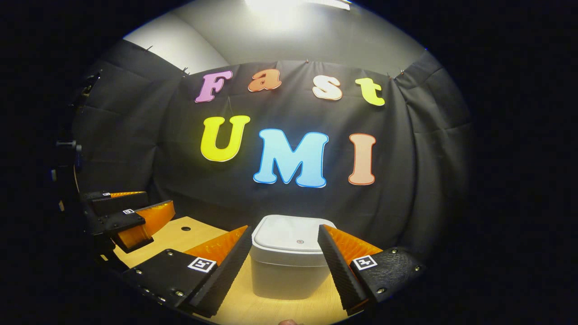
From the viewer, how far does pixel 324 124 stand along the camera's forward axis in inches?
27.14

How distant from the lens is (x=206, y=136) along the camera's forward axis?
72.3 centimetres

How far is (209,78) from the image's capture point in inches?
29.55

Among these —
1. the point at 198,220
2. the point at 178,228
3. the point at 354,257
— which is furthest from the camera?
the point at 198,220

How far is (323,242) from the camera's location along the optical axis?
0.12 metres

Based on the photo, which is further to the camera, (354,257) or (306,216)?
(306,216)

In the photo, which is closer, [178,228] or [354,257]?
[354,257]

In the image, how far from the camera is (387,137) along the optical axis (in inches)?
26.03

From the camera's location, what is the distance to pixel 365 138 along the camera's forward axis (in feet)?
2.18

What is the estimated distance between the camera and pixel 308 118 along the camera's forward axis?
700 millimetres

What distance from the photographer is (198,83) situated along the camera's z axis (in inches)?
29.58

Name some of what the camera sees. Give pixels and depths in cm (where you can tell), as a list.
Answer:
- black stand [68, 149]
- white garbage bin [286, 266]: 20.1 cm

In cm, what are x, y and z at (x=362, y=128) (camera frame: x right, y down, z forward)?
(41.9, -22.6, 67.4)

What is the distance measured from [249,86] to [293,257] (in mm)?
949

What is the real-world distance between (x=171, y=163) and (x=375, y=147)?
125.1 centimetres

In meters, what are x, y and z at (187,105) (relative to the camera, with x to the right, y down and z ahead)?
(-0.682, -0.481, 0.752)

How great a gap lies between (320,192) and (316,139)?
0.29 metres

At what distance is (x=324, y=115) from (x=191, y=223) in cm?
100.1
